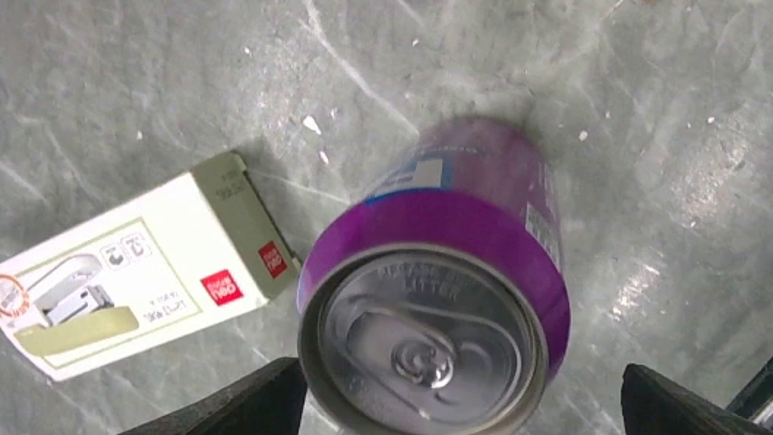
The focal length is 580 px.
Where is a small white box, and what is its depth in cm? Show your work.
Position in the image: (132, 277)
Opposite edges: (107, 211), (172, 341)
Apparent size = sqrt((172 - 107)**2 + (341 - 211)**2) = 145 px
Physical size ~ 5.4 cm
Distance from the camera = focal length * physical size / apparent size = 580 * 5.4 / 145 = 21.6 cm
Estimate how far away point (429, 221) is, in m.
0.114
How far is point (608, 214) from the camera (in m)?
0.220
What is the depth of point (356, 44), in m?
0.202
